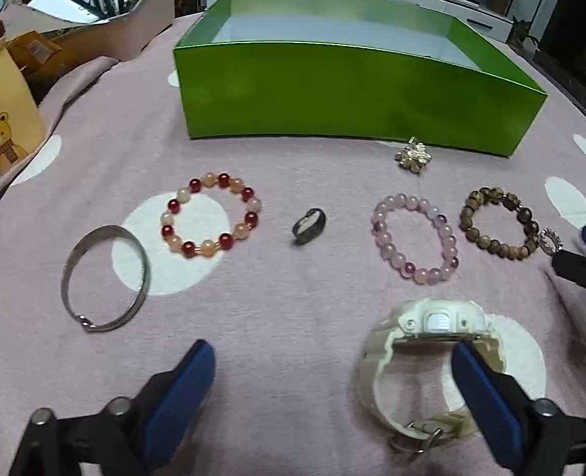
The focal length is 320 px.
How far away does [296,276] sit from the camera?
156mm

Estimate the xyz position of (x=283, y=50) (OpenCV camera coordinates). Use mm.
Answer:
(-9, -111, 163)

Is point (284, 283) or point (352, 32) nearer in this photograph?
point (284, 283)

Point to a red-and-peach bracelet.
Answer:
(224, 240)

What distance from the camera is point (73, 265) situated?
0.154 meters

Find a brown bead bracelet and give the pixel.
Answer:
[501,248]

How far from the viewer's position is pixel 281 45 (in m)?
0.161

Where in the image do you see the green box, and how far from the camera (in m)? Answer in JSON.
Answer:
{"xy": [358, 94], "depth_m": 0.190}

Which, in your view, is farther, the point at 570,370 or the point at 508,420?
the point at 570,370

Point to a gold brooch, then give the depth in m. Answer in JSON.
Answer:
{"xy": [413, 155], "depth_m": 0.198}

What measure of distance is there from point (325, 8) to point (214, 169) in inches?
9.96

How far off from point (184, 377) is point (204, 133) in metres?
0.175

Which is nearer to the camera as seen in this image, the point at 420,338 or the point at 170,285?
the point at 420,338

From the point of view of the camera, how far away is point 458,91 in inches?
7.10

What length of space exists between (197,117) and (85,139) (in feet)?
0.383

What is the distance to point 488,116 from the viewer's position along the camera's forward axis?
0.195 metres

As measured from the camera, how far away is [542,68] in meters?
1.830

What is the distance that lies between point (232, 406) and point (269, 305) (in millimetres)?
51

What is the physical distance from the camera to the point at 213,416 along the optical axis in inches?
4.57

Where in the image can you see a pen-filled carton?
[110, 16]

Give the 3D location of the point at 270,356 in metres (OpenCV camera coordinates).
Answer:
(-0.011, 0.052, 0.133)

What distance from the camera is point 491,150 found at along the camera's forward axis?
223mm

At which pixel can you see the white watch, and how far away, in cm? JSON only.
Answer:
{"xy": [434, 322], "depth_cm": 10.4}
